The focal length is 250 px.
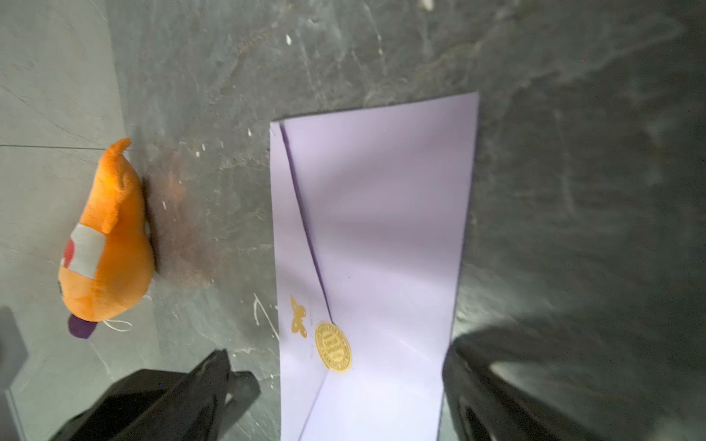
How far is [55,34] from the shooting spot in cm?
34.9

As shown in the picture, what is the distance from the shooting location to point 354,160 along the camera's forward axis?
0.358ft

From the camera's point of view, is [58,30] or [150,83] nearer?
[150,83]

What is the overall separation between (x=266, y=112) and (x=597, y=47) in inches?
5.33

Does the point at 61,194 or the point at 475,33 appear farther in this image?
the point at 61,194

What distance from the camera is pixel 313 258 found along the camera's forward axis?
0.448 feet

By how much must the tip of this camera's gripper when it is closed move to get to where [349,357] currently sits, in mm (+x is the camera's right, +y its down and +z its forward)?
(5, 16, 34)

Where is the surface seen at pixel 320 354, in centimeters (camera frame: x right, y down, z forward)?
(-1.2, 7.3, 14.5)

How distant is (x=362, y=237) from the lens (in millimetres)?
113

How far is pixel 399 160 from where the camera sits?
0.10 meters

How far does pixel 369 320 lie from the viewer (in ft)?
0.39

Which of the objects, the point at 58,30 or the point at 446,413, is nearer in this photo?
the point at 446,413

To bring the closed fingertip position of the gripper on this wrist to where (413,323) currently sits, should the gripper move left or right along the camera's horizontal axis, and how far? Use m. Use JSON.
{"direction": "right", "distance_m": 0.030}

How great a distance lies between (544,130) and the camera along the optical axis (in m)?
0.07

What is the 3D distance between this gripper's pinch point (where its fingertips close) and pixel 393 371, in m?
0.03

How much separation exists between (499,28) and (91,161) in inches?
21.56

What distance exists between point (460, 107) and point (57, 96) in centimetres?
54.5

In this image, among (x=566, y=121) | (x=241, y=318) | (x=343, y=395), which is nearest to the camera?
(x=566, y=121)

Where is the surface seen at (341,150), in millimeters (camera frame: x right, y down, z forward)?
(1, -30, 113)

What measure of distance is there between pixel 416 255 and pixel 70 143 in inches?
20.96

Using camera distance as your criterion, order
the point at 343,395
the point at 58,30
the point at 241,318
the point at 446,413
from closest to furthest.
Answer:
the point at 446,413 → the point at 343,395 → the point at 241,318 → the point at 58,30

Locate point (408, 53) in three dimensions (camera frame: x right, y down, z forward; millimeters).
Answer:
(24, -56, 87)

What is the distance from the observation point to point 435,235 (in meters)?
0.09

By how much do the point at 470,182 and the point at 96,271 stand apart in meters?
0.40

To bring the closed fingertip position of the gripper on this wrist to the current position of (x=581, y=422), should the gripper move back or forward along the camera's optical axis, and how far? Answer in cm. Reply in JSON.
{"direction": "back", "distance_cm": 2.3}

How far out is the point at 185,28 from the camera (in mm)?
193

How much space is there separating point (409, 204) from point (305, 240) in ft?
0.21
